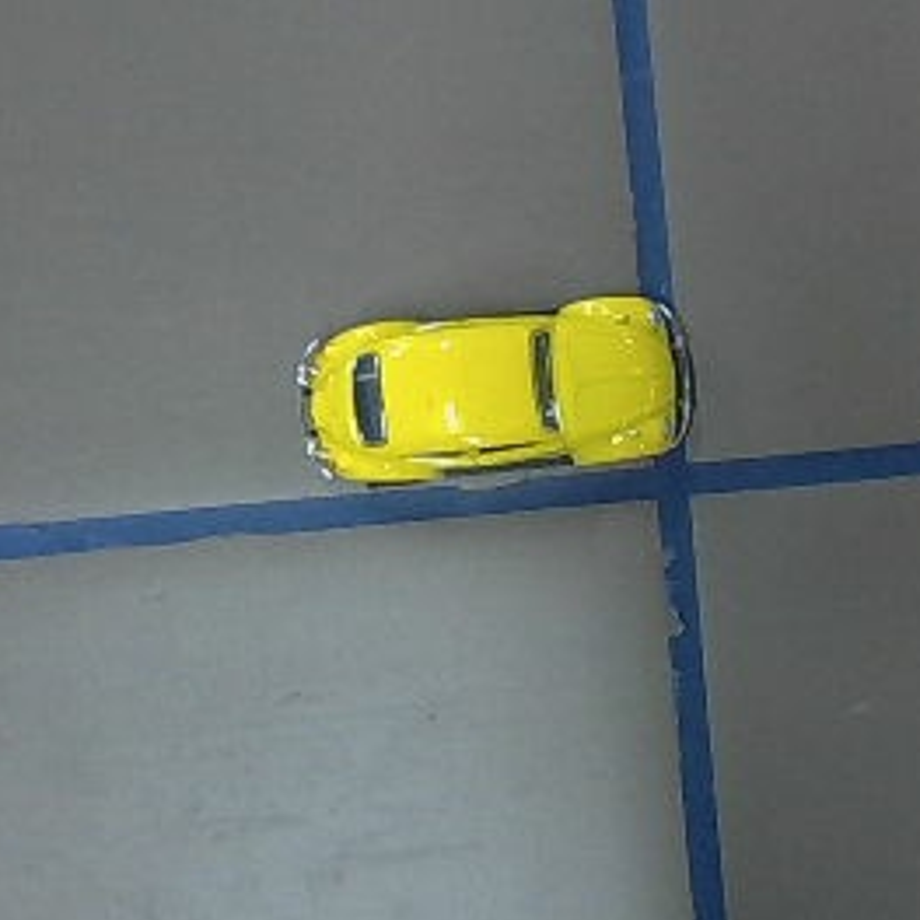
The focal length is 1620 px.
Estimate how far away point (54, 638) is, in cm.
49.0
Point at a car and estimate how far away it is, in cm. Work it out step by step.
Location: (578, 383)
Edge pixels: (301, 411), (691, 372)
Size in pixels = sqrt((691 - 301)^2 + (411 - 372)^2) = 392 px
Actual size ≈ 11.4 cm
Distance = focal length * actual size / size in pixels = 1620 * 11.4 / 392 = 47.1 cm
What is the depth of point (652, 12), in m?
0.487
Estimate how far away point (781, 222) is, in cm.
49.1
